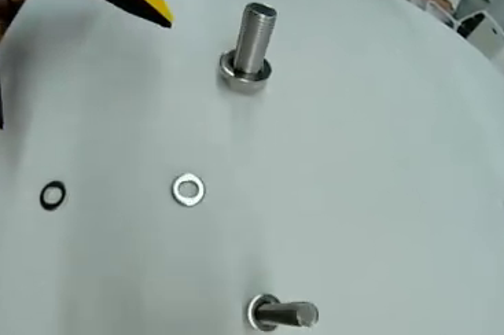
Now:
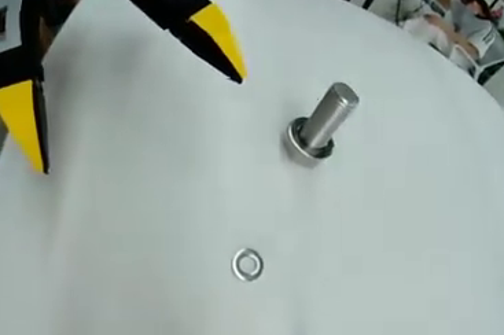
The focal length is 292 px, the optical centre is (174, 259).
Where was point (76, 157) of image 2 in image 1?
[28, 120]
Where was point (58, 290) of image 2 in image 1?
[12, 236]
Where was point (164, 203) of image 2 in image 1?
[104, 145]
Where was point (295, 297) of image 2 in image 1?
[244, 218]
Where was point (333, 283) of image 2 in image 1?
[286, 203]
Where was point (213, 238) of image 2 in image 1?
[152, 168]
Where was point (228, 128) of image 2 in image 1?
[166, 72]
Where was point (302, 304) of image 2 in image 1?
[253, 224]
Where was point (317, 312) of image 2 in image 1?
[272, 232]
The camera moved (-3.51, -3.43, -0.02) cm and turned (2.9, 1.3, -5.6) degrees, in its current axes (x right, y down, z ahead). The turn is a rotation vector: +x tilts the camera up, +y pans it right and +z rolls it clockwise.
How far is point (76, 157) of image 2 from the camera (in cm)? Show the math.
In image 1: (28, 120)
Lens distortion: too large to triangulate
Depth: about 17.9 cm
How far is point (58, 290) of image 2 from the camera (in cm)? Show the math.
In image 1: (12, 236)
Lens distortion: too large to triangulate
Depth: about 16.1 cm
